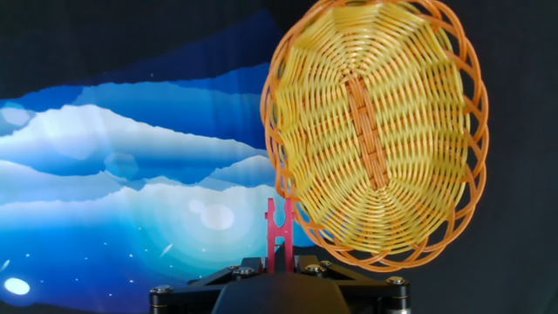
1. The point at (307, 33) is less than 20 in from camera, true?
yes
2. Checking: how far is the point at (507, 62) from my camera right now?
287 mm
